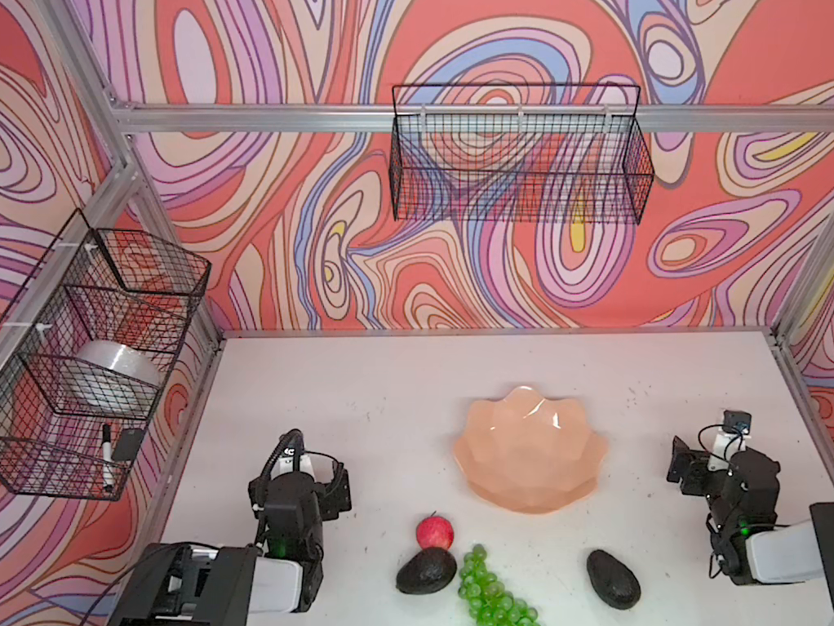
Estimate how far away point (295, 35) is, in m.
0.855
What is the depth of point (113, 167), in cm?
93.6
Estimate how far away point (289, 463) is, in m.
0.809
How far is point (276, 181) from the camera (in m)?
1.019
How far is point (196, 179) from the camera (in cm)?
100.4
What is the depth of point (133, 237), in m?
0.838
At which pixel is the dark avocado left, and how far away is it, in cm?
(428, 570), 85.4 cm
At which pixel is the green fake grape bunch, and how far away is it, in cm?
(511, 622), 82.2 cm
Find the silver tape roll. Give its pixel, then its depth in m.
(142, 367), 0.753 m
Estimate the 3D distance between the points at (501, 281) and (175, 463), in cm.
70.1
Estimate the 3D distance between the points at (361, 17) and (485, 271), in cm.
48.0
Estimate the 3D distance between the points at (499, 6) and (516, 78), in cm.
10.1
